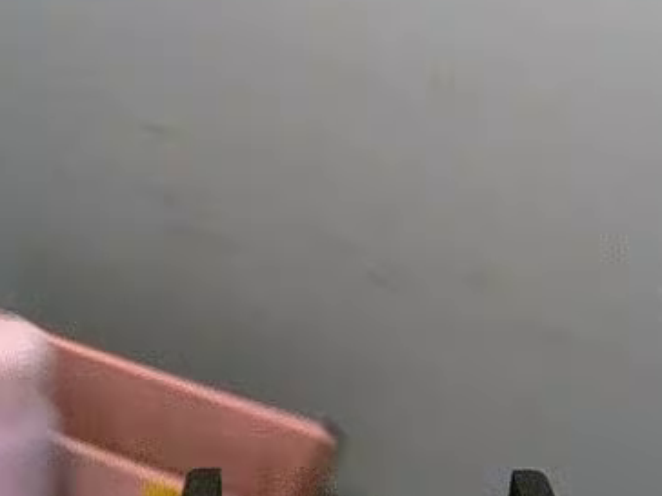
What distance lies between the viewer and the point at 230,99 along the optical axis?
428 millimetres

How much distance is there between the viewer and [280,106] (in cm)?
42.2

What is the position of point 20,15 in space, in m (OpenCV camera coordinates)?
(-0.192, -0.144, 0.444)

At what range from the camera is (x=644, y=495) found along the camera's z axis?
0.445m

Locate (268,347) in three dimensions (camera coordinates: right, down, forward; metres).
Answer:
(-0.042, 0.067, 0.476)

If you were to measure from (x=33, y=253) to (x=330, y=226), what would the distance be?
0.216 m

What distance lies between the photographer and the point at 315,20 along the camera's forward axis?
1.317 feet

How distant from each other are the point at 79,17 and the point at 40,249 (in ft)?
0.529

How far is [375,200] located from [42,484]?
23.7cm

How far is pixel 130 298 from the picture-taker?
0.491 m

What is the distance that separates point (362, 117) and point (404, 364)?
0.158 metres

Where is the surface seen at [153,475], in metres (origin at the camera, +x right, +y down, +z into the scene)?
(-0.075, 0.097, 0.302)

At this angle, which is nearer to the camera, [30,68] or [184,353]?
[30,68]

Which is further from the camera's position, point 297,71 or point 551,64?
point 297,71

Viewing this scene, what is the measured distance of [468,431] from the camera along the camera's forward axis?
1.510ft

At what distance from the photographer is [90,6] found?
1.413 ft

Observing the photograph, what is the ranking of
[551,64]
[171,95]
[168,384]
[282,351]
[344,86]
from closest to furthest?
[168,384] < [551,64] < [344,86] < [171,95] < [282,351]

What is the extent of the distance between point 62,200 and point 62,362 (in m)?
0.154

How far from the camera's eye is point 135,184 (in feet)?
1.516

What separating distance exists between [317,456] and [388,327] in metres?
0.136

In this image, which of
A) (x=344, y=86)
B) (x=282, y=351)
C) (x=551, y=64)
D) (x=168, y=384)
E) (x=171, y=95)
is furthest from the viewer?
(x=282, y=351)

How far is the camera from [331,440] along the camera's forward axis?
1.083ft

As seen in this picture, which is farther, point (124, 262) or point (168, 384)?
point (124, 262)
